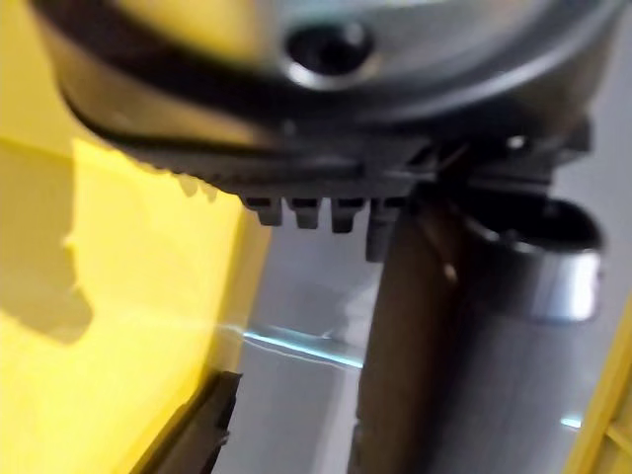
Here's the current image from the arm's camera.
**Question:** hey which is further back, point <75, 356> or point <515, 102>
A: point <515, 102> B: point <75, 356>
**Answer:** B

**Question:** Tell me the distance from the viewpoint to point <90, 334>.
A: 5.1 in B: 10.9 in C: 23.2 in
**Answer:** A

**Question:** What's the distance from my viewpoint to point <114, 190>?
A: 2.9 in B: 4.9 in
**Answer:** B

**Question:** Along the viewing direction, how far away is point <100, 289>?
A: 10.0 in B: 5.1 in
**Answer:** B

**Question:** Could you check if point <210, 105> is closer to the camera than 3 in?
A: Yes B: No
**Answer:** A

**Question:** Give me the depth of point <554, 263>.
A: 1.5 in B: 2.7 in
**Answer:** A

**Question:** Give me the direct distance from point <75, 356> to point <90, 334>. Measure in inches.
**Answer:** 0.4 in

